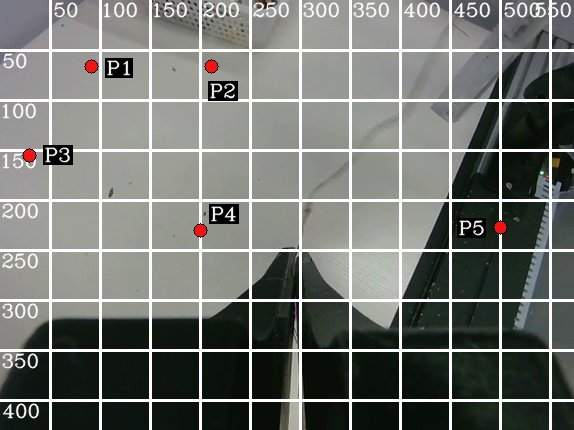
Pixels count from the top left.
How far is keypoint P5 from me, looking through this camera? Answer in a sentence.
Keypoint P5 sits about 509 mm away.
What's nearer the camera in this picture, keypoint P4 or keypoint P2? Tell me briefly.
Keypoint P4, I think.
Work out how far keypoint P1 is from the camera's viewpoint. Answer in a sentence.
Keypoint P1 sits about 559 mm away.
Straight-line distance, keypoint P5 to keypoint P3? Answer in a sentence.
The distance is about 685 mm.
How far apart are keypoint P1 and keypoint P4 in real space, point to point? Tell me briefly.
Around 341 mm.
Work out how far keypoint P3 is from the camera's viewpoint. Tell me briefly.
489 mm.
